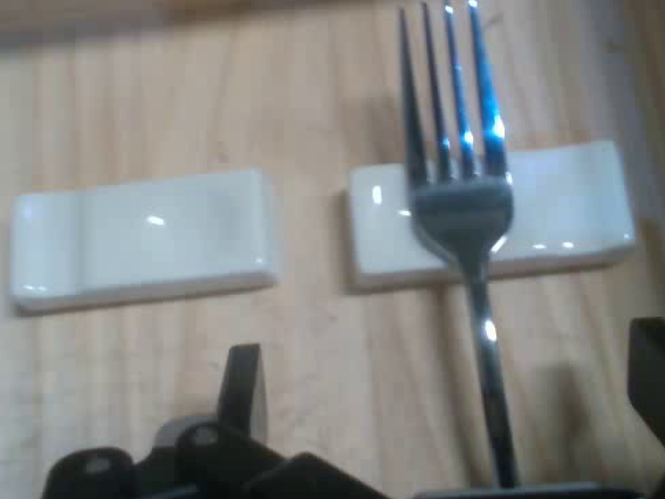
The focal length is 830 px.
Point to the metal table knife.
not in frame
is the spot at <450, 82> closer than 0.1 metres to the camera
nope
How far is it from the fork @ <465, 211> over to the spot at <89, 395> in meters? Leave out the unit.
0.118
